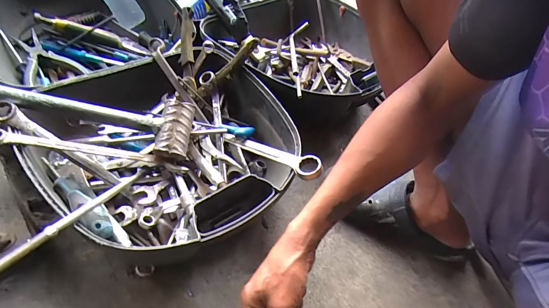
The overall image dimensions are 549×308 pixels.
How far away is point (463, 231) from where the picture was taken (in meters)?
0.48

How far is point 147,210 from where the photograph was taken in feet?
1.52

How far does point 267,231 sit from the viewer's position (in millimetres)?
526

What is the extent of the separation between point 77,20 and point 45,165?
15.09 inches

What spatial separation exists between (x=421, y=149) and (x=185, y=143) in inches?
13.22

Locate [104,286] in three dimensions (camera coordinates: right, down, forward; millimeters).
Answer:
(-234, 183, 436)

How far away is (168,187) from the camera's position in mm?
501

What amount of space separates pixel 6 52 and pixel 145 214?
18.30 inches

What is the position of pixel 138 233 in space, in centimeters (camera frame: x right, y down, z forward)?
(-20.7, 12.1, 48.3)

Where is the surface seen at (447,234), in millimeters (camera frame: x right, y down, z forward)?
(262, 122, 481)

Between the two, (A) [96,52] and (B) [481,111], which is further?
(A) [96,52]

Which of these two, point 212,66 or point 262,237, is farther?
point 212,66

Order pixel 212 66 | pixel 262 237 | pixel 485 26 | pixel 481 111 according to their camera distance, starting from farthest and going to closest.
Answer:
1. pixel 212 66
2. pixel 262 237
3. pixel 481 111
4. pixel 485 26

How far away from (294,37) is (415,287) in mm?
678

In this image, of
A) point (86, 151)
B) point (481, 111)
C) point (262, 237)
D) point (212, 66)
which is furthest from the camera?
point (212, 66)

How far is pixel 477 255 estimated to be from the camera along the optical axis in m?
0.51

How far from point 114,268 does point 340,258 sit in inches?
13.23

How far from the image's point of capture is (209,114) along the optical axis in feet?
2.04

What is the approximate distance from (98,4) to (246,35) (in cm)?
34.3

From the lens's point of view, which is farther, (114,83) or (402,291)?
(114,83)

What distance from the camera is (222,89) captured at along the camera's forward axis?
612 millimetres

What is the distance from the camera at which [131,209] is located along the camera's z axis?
46.9cm

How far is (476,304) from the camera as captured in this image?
0.48 metres
